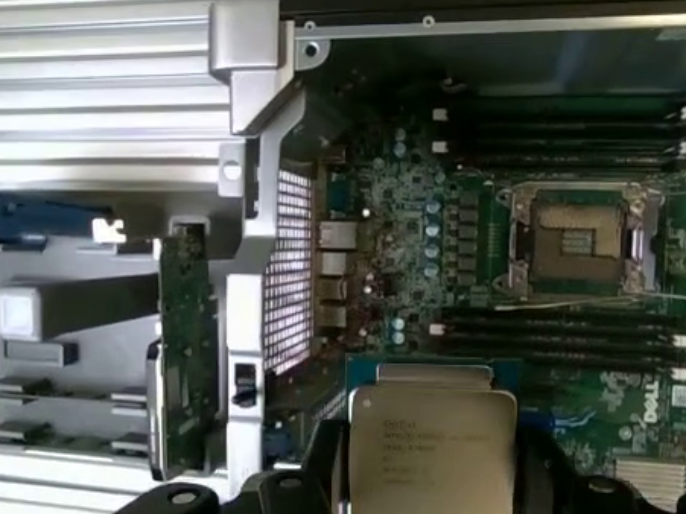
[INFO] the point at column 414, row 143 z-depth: 39.6 centimetres
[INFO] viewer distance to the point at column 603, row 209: 36.4 centimetres
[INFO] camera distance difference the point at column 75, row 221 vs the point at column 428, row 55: 10.9 centimetres
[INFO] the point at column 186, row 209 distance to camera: 45.6 centimetres
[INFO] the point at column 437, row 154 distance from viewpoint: 38.9 centimetres
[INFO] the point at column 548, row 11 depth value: 23.2 centimetres
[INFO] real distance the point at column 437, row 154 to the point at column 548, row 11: 16.1 centimetres
